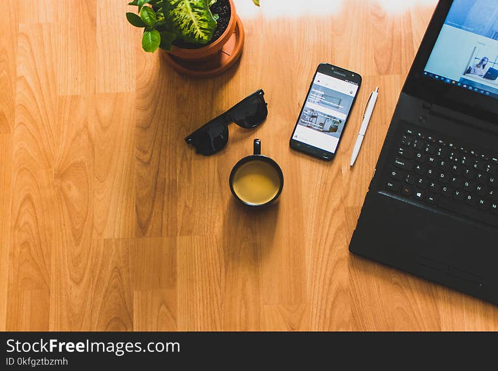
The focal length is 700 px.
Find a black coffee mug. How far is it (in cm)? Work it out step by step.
Position in the image: (256, 179)
Edge pixels: (255, 206), (258, 139)
Span in pixels = sqrt((258 - 255)**2 + (206 - 139)**2) = 67 px
Real span ~ 10.7 cm
Distance from the camera = focal length * real span / span in pixels = 700 * 10.7 / 67 = 111.8 cm
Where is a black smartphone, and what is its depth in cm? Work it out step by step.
Position in the image: (325, 112)
Edge pixels: (309, 153), (341, 69)
Span in pixels = sqrt((341 - 309)**2 + (153 - 69)**2) = 90 px
Real span ~ 14.8 cm
Distance from the camera = focal length * real span / span in pixels = 700 * 14.8 / 90 = 115.1 cm
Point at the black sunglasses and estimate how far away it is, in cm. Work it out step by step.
Position in the image: (220, 123)
Edge pixels: (194, 147), (264, 100)
Span in pixels = sqrt((264 - 194)**2 + (147 - 100)**2) = 84 px
Real span ~ 13.5 cm
Distance from the camera = focal length * real span / span in pixels = 700 * 13.5 / 84 = 112.5 cm
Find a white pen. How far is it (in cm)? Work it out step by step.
Position in the image: (364, 124)
Edge pixels: (351, 165), (377, 86)
Span in pixels = sqrt((377 - 351)**2 + (165 - 86)**2) = 83 px
Real span ~ 13.5 cm
Distance from the camera = focal length * real span / span in pixels = 700 * 13.5 / 83 = 113.9 cm
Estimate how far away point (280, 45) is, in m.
1.159
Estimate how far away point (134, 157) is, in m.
1.143
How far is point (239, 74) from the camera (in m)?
1.153
